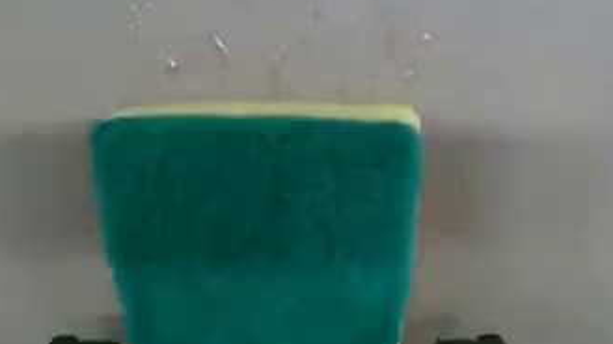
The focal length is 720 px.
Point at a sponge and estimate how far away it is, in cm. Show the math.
Position in the image: (259, 220)
Opposite edges: (129, 334), (399, 334)
Span in pixels = 399 - 129 = 270 px
Actual span ~ 5.6 cm
Distance from the camera = focal length * actual span / span in pixels = 720 * 5.6 / 270 = 14.9 cm
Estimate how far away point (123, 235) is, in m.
0.145
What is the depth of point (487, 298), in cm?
17.9
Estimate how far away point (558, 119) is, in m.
0.172
